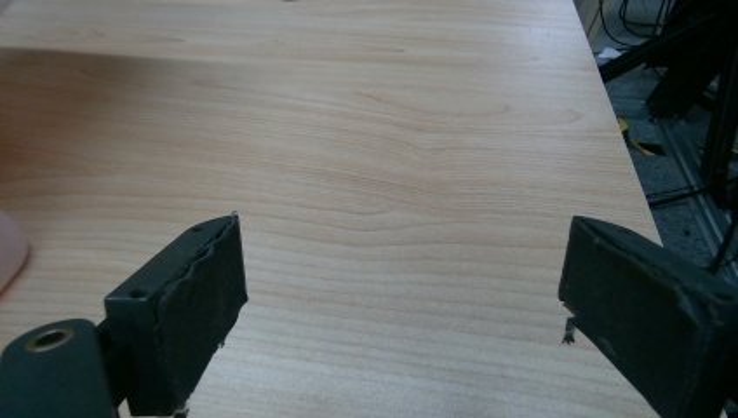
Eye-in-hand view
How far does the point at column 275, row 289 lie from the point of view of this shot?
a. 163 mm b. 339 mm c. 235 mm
a
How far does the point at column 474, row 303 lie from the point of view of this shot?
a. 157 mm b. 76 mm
a
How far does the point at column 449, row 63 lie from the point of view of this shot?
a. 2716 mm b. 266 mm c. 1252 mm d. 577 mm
b
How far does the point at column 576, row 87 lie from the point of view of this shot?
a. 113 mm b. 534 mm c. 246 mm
c
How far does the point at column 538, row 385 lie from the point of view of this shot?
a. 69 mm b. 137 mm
b
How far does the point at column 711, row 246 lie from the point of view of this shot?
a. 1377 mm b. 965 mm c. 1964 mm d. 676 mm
b
